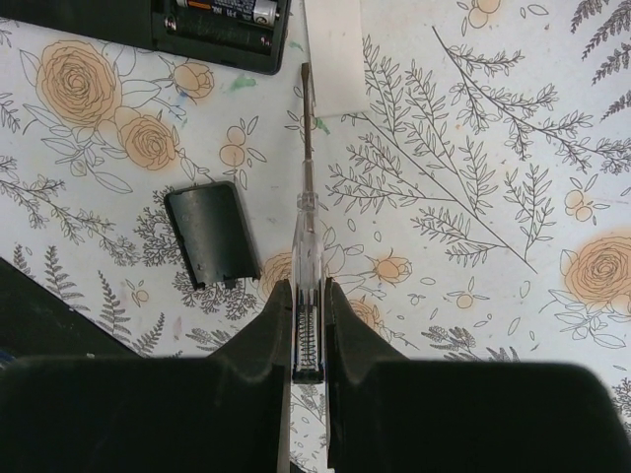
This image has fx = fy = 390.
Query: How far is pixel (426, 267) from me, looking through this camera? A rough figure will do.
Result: 21 centimetres
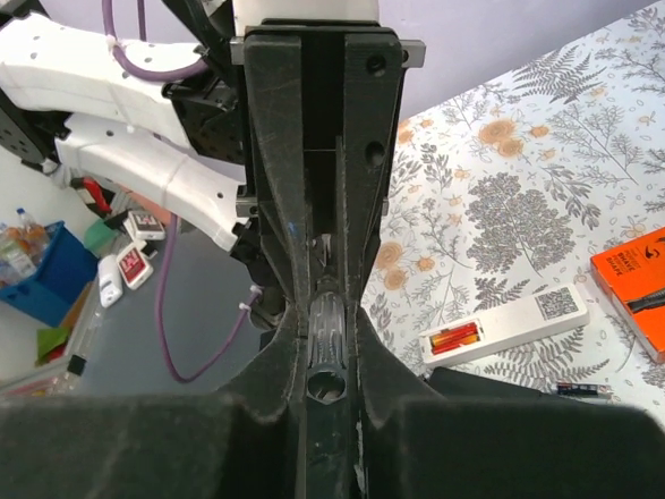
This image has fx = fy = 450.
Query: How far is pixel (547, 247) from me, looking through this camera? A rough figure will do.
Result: 44 centimetres
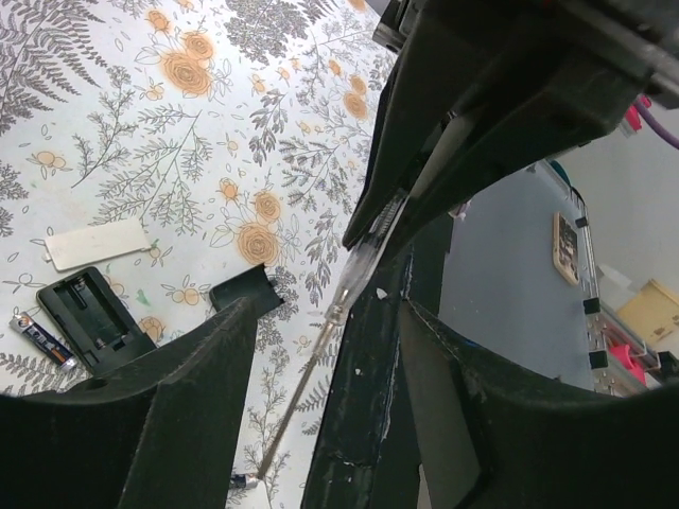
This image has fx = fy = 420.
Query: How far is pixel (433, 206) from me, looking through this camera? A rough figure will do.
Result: 16 centimetres
